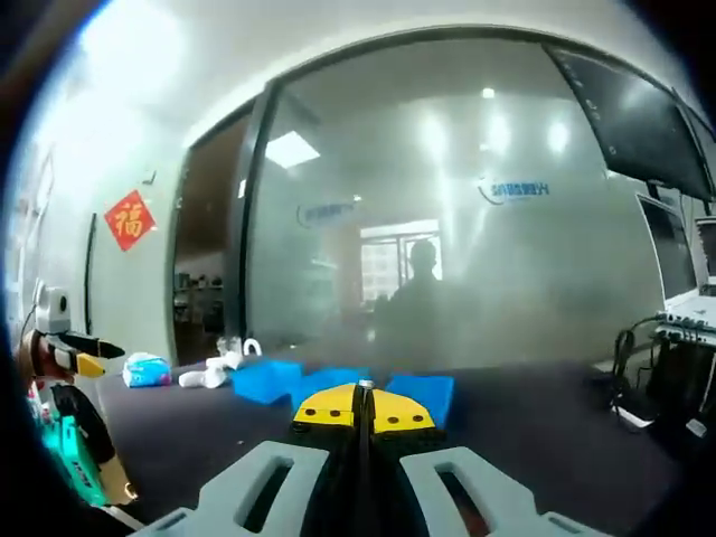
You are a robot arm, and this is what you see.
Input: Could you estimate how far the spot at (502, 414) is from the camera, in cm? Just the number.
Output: 31.8
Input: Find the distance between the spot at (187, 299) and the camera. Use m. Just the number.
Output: 1.241
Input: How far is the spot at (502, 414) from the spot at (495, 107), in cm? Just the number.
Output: 93.0
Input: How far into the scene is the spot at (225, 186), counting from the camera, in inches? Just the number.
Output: 43.9
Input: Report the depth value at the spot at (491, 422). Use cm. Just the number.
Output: 30.2
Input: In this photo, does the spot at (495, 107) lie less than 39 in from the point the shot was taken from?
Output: yes
